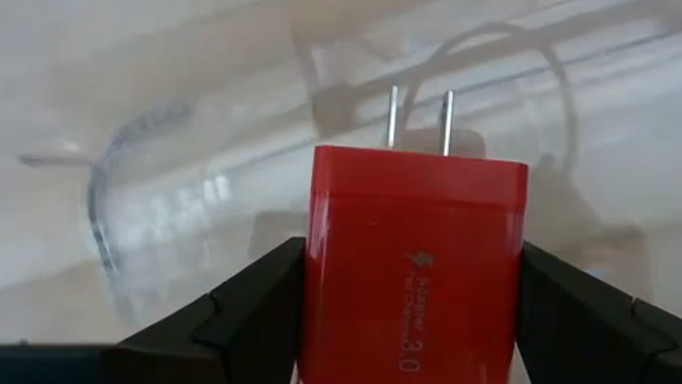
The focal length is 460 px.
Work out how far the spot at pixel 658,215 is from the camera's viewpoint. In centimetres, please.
Looks like 11.3 centimetres.
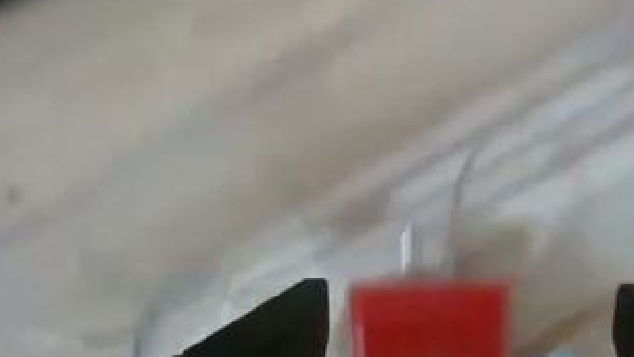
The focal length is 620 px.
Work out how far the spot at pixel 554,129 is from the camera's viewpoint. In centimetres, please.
Looks like 20.1 centimetres.
